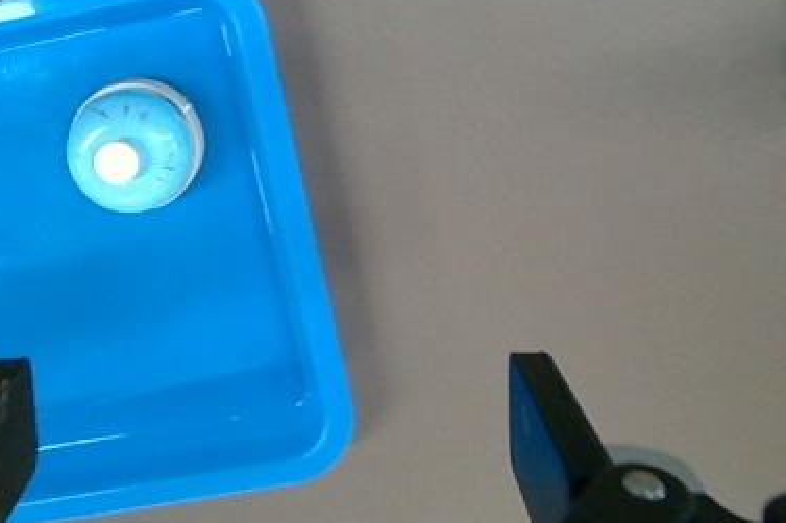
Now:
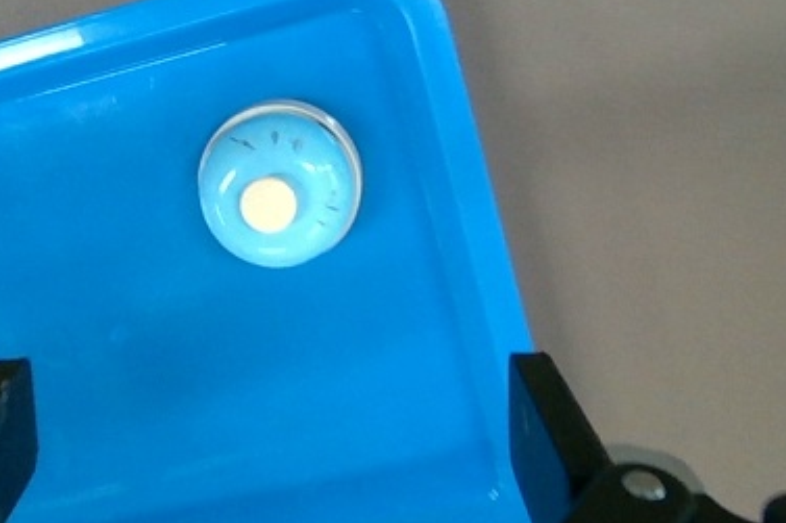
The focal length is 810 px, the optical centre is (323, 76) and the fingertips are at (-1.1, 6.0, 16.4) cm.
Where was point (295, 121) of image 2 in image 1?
[143, 98]
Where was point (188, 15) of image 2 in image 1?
[64, 8]
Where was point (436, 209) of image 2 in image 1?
[260, 173]
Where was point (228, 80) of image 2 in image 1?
[99, 59]
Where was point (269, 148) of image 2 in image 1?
[120, 118]
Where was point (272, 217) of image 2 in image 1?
[118, 173]
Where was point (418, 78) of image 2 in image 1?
[243, 68]
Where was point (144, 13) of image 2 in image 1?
[28, 4]
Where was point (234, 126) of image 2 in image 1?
[98, 98]
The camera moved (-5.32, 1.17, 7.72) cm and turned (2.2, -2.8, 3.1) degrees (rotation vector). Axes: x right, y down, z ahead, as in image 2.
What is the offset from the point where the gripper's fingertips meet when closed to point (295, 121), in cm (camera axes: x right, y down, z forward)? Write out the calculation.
In image 1: (143, 98)
Lens distortion: small
Without the rotation = (143, 98) rotated by (-2.2, 2.8, -3.1) degrees = (186, 137)
Shift in x = 186 - 295 = -109 px
Pixels from centre = 186 - 323 = -137 px
Depth = (focal length * move right - pixels from centre * move ahead) / shift = (810 * (-5.32) - (-137) * 7.72) / (-109) = (-4309.2 - (-1057.64)) / (-109) = -3251.56 / (-109) = 29.8 cm
Right of the camera = (x - centre x) * depth / focal length = (295 - 323) * 29.8 / 810 = -1.0 cm
Down from the camera = (y - centre y) * depth / focal length = (121 - 76) * 29.8 / 810 = 1.7 cm
From the fingertips = (right, down, depth) - fingertips = (-1.0, 1.7, 29.8) - (-1.1, 6.0, 16.4) = (0.1, -4.3, 13.4) cm
Between the fingers? no
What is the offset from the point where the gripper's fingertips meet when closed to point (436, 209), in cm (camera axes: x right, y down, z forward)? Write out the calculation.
In image 1: (260, 173)
Lens distortion: small
Without the rotation = (260, 173) rotated by (-2.2, 2.8, -3.1) degrees = (306, 207)
Shift in x = 306 - 436 = -130 px
Pixels from centre = 306 - 323 = -17 px
Depth = (focal length * move right - pixels from centre * move ahead) / shift = (810 * (-5.32) - (-17) * 7.72) / (-130) = (-4309.2 - (-131.24)) / (-130) = -4177.96 / (-130) = 32.1 cm
Right of the camera = (x - centre x) * depth / focal length = (436 - 323) * 32.1 / 810 = 4.5 cm
Down from the camera = (y - centre y) * depth / focal length = (209 - 76) * 32.1 / 810 = 5.3 cm
From the fingertips = (right, down, depth) - fingertips = (4.5, 5.3, 32.1) - (-1.1, 6.0, 16.4) = (5.6, -0.7, 15.7) cm
Between the fingers? no
